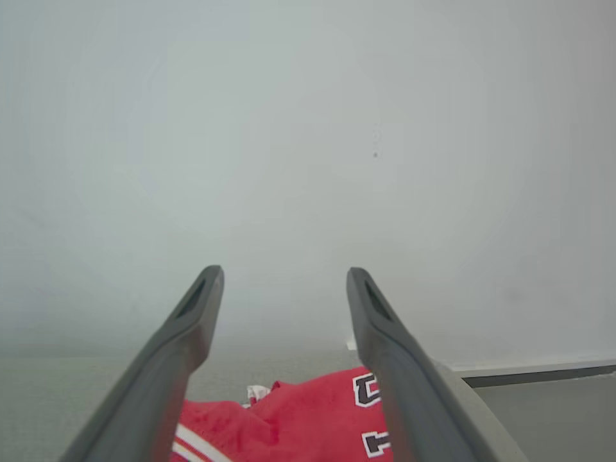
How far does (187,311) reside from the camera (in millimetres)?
85

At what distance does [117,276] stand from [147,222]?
0.375 ft

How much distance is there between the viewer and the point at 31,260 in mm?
481

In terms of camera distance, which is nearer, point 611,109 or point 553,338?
point 611,109

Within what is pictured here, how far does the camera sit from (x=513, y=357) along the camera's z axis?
65.7cm

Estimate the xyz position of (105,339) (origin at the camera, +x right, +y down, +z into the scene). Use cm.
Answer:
(-37.3, 19.9, 54.2)

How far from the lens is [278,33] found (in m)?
0.433

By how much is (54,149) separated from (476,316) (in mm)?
767

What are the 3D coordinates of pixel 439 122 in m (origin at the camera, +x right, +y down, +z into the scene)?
(0.194, -0.160, 0.491)

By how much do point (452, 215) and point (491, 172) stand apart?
8.8 centimetres

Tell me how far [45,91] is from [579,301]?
0.977 m

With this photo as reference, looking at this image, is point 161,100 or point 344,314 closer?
point 161,100

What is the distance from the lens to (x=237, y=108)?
45.5cm

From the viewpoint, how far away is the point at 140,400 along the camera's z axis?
0.194 feet

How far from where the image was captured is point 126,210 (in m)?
0.477

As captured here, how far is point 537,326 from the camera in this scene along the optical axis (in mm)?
636

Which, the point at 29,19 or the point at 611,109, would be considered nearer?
the point at 29,19

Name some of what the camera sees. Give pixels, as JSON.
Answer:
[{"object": "jersey", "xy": [303, 410]}]
